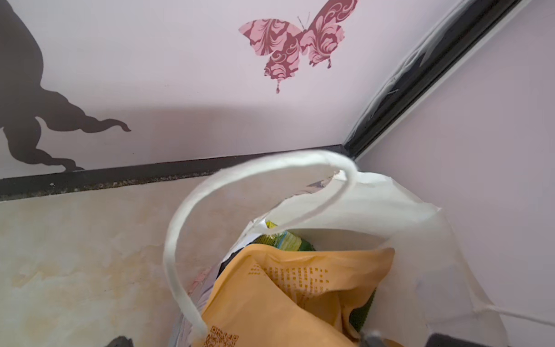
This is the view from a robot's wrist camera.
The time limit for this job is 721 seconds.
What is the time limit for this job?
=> The time limit is 721 seconds.
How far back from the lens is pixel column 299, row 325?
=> Pixel column 299, row 325 sits 7.4 inches from the camera.
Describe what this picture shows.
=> An open white bag with a looped handle holds an orange package and a green item, next to a pale wall decorated with a pink butterfly.
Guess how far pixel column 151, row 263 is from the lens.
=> Pixel column 151, row 263 is at a depth of 14.3 inches.
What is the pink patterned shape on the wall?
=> A butterfly decoration
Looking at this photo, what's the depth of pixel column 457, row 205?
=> The camera is separated from pixel column 457, row 205 by 22.8 inches.
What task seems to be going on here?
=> Items seem to be getting packed into or taken out of a bag.
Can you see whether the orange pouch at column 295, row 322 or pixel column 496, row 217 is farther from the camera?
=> Measured from the camera, the farther of the orange pouch at column 295, row 322 and pixel column 496, row 217 is pixel column 496, row 217.
